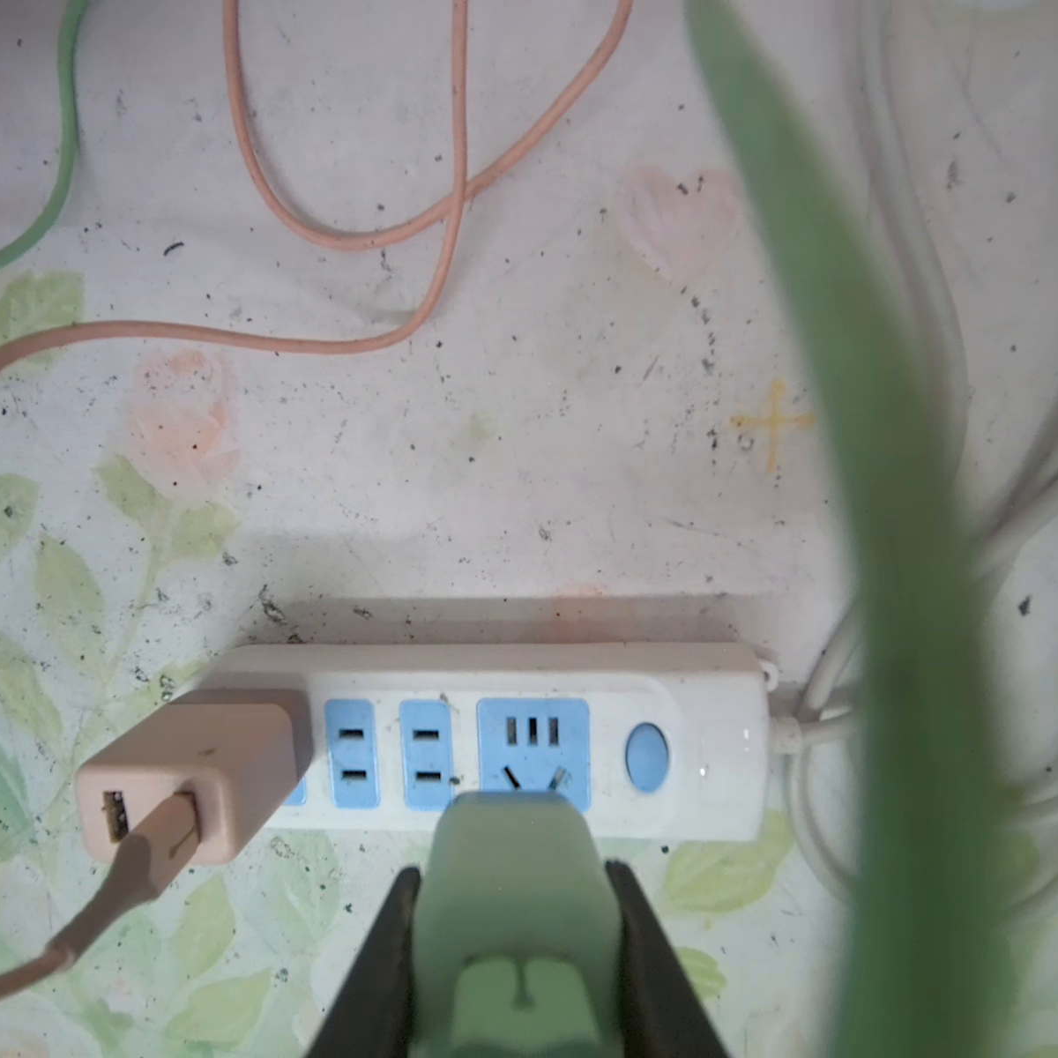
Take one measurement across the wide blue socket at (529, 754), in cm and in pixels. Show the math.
Real span ≈ 3.4 cm
Opposite edges: (479, 754), (590, 754)
Apparent span = 590 - 479 = 111 px
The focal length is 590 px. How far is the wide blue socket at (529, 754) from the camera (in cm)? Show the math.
Depth = focal length × real span / apparent span = 590 × 3.4 / 111 = 18.1 cm
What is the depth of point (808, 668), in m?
0.196
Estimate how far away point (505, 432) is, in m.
0.196
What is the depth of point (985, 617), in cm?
18.7
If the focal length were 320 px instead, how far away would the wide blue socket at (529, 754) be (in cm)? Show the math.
Depth = focal length × real span / apparent span = 320 × 3.4 / 111 = 9.8 cm
